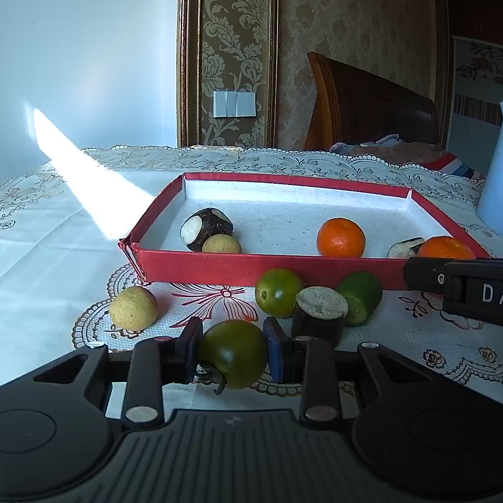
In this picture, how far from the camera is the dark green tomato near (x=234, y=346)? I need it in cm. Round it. 12 cm
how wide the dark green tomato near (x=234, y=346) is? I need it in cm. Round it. 3 cm
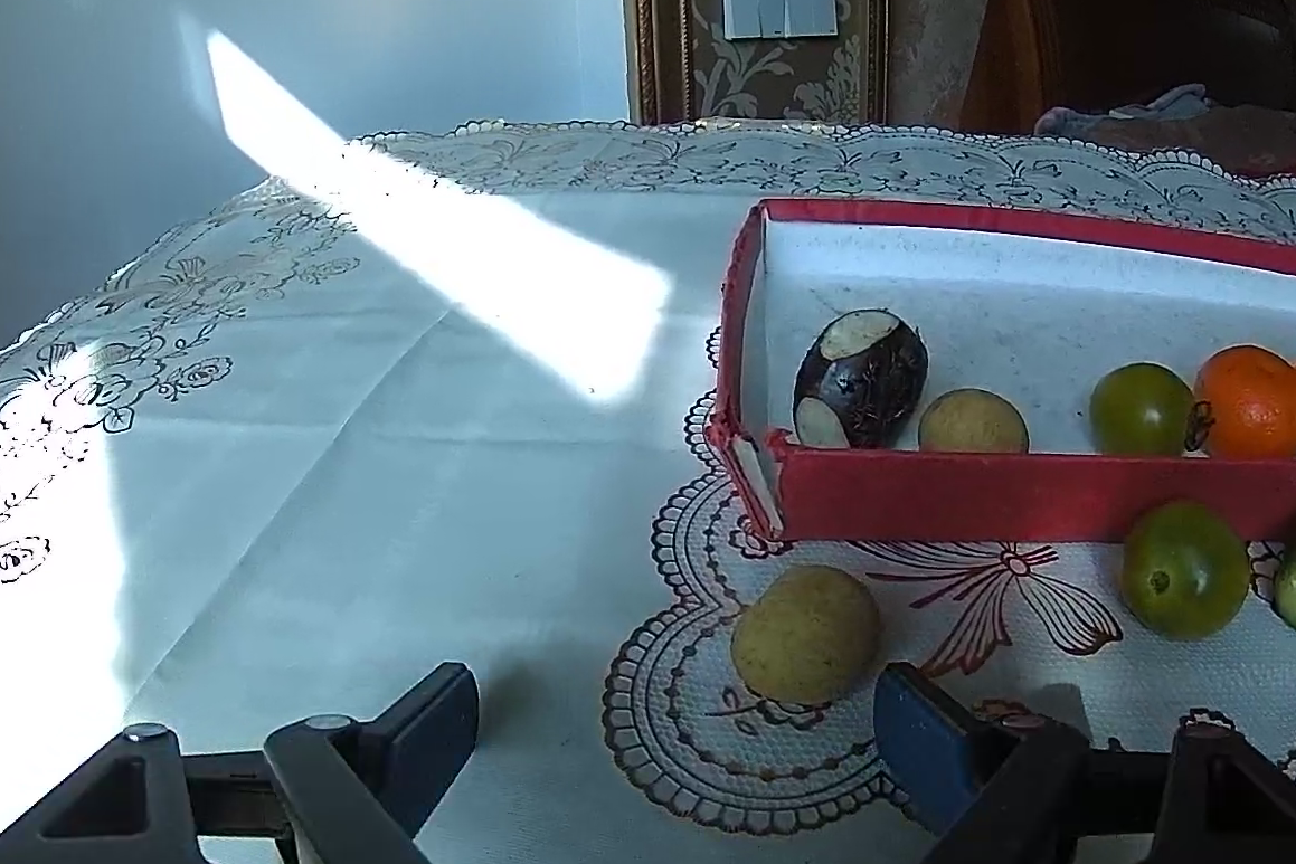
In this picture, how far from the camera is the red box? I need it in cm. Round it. 34 cm
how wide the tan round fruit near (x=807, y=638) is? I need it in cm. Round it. 3 cm
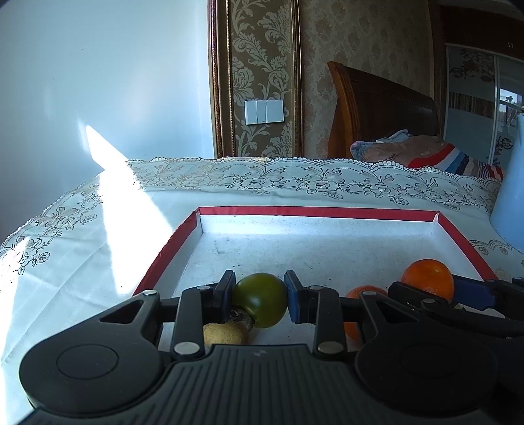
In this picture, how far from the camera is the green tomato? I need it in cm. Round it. 12 cm
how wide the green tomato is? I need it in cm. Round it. 3 cm
